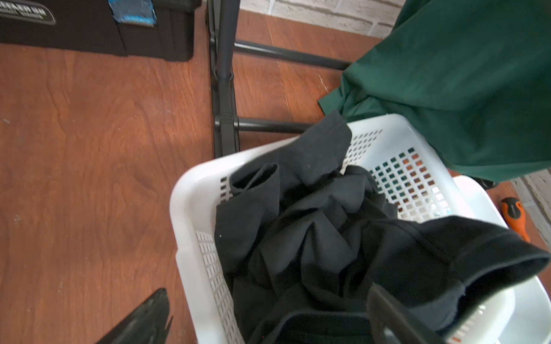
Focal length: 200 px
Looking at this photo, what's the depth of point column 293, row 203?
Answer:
9.1 in.
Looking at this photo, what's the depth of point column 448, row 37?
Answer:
10.4 in.
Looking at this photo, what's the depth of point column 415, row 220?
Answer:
12.7 in.
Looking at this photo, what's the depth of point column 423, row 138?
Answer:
11.9 in.
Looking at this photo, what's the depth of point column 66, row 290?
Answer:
8.0 in.
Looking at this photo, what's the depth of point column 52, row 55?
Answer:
11.4 in.
